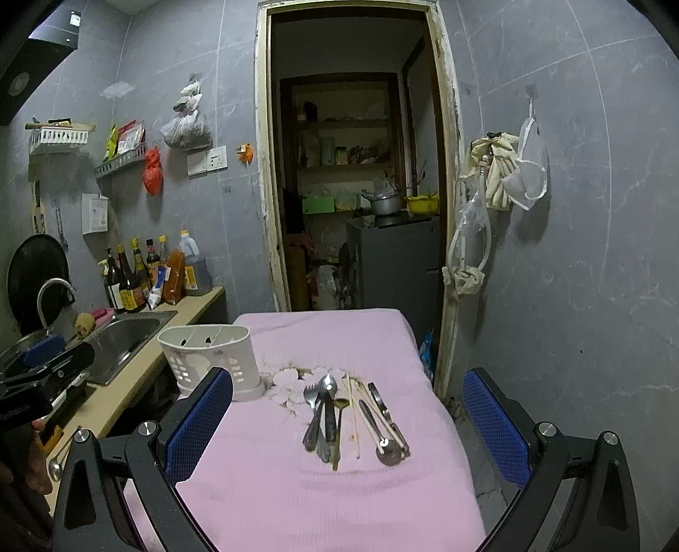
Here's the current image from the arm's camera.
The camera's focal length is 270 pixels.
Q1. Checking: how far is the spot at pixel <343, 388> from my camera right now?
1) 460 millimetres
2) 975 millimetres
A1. 1

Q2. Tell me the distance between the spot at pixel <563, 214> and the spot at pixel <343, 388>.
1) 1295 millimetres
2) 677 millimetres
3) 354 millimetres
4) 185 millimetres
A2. 2

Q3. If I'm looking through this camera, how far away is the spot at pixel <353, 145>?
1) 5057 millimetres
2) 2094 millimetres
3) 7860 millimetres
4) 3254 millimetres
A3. 2

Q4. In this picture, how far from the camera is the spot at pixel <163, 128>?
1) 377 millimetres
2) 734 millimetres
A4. 2

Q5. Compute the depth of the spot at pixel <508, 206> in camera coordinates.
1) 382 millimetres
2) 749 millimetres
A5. 2

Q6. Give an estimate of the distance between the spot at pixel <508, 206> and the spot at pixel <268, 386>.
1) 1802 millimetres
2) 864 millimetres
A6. 2

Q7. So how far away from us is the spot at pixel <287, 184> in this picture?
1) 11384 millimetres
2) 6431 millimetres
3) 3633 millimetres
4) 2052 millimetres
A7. 4

